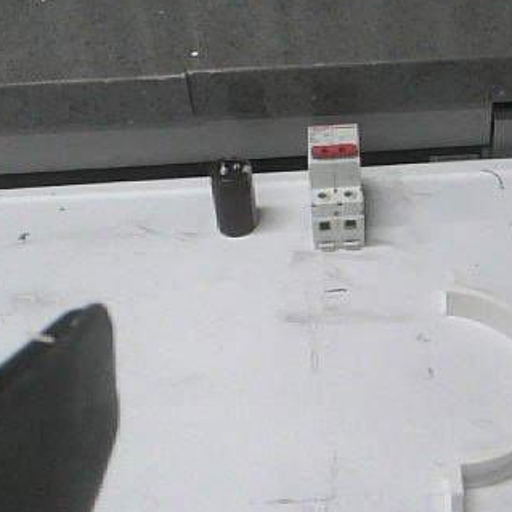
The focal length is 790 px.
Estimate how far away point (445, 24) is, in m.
0.609
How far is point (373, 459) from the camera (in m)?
0.412
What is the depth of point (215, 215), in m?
0.584
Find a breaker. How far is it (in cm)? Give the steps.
Location: (333, 145)
Opposite edges: (332, 126), (340, 248)
Span in pixels = √((340 − 332)² + (248 − 126)²) = 122 px
Physical span ≈ 8.4 cm
Depth = focal length × physical span ÷ span in pixels = 790 × 8.4 ÷ 122 = 54.4 cm
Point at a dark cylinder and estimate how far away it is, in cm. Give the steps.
Location: (230, 174)
Opposite edges: (228, 158), (238, 236)
Span in pixels = √((238 − 228)² + (236 − 158)²) = 79 px
Physical span ≈ 5.8 cm
Depth = focal length × physical span ÷ span in pixels = 790 × 5.8 ÷ 79 = 58.0 cm
